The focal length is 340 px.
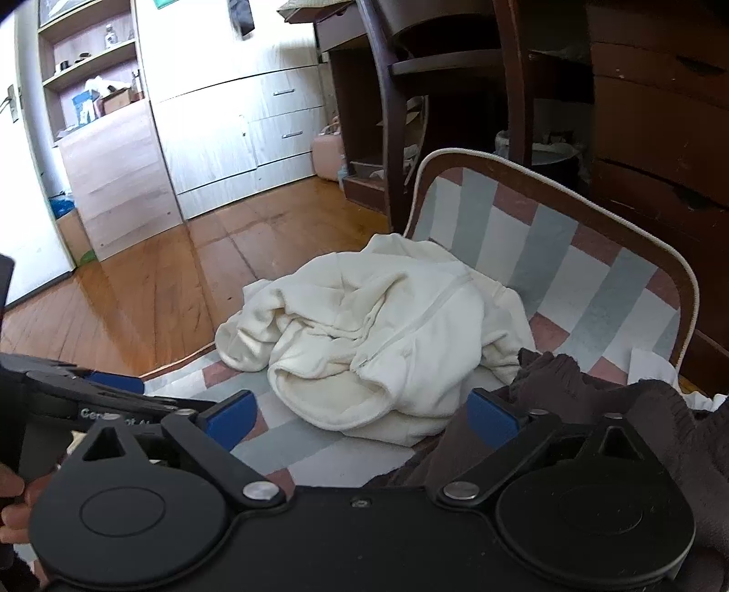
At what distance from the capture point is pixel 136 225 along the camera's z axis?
1.21m

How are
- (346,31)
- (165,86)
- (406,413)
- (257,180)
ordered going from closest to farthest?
(406,413) → (346,31) → (165,86) → (257,180)

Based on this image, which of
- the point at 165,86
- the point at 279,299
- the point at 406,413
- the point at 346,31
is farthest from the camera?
the point at 165,86

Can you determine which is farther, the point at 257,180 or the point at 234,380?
the point at 257,180

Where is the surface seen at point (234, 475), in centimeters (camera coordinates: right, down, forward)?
(-2.6, 3.2, 6.1)

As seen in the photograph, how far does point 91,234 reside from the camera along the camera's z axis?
1.10 metres

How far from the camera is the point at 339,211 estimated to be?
3.548ft

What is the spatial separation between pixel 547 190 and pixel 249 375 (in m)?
0.52

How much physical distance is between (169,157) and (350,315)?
1.23 m

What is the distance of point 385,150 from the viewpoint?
702mm

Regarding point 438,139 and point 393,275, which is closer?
point 393,275

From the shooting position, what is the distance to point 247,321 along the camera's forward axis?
0.49 m

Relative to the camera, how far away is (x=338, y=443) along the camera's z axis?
15.85 inches

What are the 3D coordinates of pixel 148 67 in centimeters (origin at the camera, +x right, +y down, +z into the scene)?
(-86.4, -103.1, 88.9)

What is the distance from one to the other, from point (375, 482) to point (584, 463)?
32.4 centimetres

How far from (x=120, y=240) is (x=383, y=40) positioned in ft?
4.28

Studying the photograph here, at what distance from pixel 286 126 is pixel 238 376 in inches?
50.55

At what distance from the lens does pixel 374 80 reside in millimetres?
984

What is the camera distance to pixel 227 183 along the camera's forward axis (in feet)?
4.40

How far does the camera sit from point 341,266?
545 mm

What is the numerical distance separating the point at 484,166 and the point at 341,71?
82.5 centimetres

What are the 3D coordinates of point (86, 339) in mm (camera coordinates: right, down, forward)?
(-740, 52, 698)

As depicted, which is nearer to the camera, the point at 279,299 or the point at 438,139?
the point at 279,299
